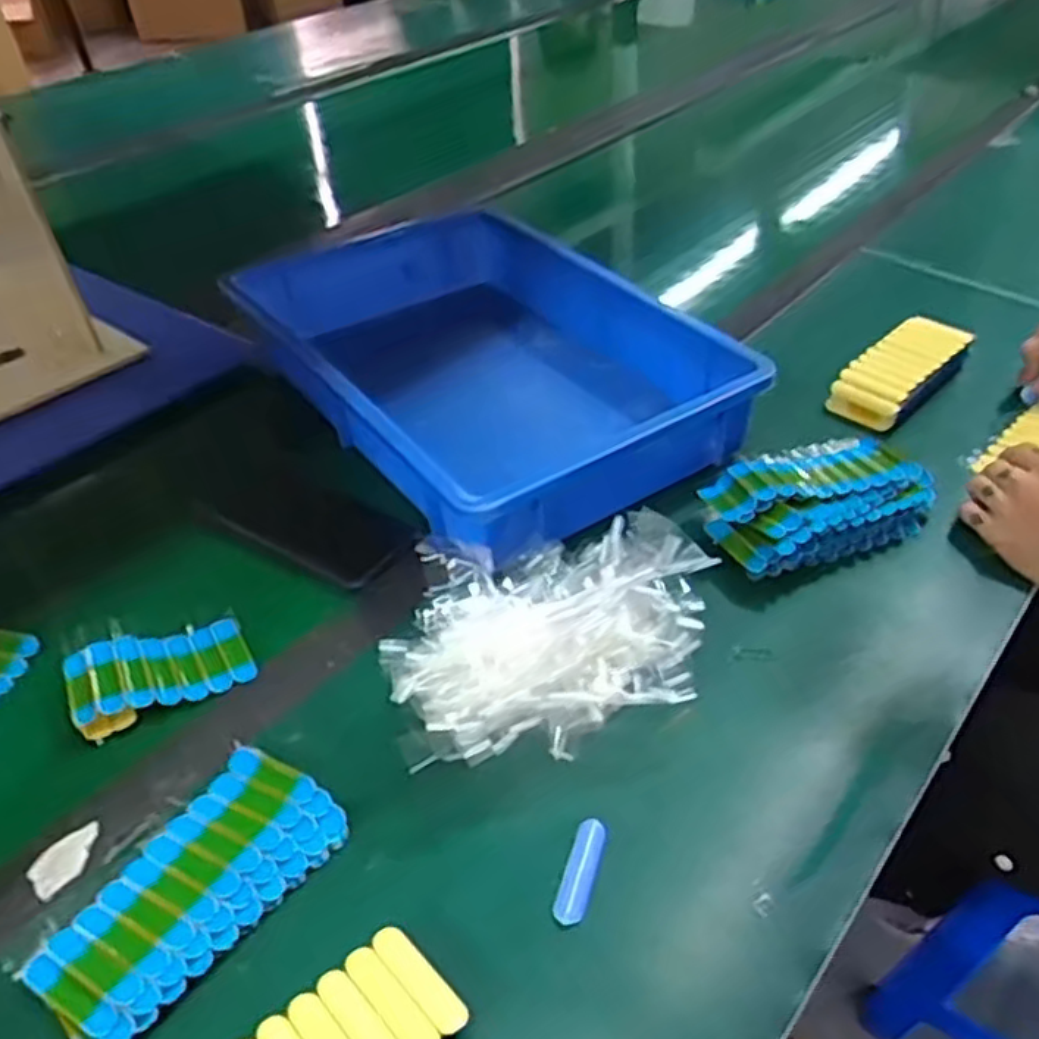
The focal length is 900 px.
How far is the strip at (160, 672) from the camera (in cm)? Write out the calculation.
Edge pixels: (65, 689), (250, 650)
Real span ≈ 12.1 cm
Apparent span = √((250 - 65)² + (689 - 650)²) = 189 px
Depth = focal length · real span / apparent span = 900 · 12.1 / 189 = 57.6 cm
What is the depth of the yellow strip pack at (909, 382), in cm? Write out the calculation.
Edge pixels: (843, 419), (950, 325)
Real span ≈ 13.1 cm
Apparent span = √((950 - 843)² + (419 - 325)²) = 142 px
Depth = focal length · real span / apparent span = 900 · 13.1 / 142 = 83.0 cm
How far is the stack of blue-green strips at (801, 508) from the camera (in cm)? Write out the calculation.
Edge pixels: (703, 531), (931, 480)
Real span ≈ 18.0 cm
Apparent span = √((931 - 703)² + (531 - 480)²) = 234 px
Depth = focal length · real span / apparent span = 900 · 18.0 / 234 = 69.2 cm
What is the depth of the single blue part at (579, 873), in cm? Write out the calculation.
Edge pixels: (596, 818), (562, 928)
Real span ≈ 6.3 cm
Apparent span = √((596 - 562)² + (928 - 818)²) = 115 px
Depth = focal length · real span / apparent span = 900 · 6.3 / 115 = 49.3 cm
